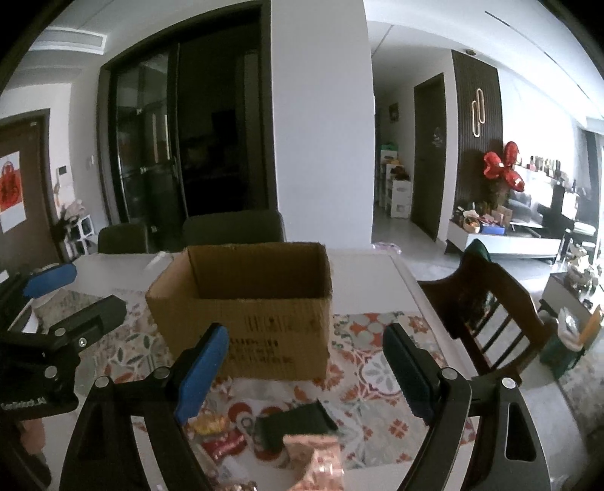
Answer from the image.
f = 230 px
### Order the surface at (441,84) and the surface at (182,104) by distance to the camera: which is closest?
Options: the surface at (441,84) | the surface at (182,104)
the surface at (182,104)

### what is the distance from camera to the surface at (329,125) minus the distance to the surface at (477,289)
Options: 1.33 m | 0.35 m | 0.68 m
0.68 m

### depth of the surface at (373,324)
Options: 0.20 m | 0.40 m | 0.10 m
0.40 m

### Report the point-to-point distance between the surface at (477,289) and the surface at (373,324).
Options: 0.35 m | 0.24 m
0.35 m

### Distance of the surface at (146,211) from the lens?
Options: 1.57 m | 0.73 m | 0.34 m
1.57 m

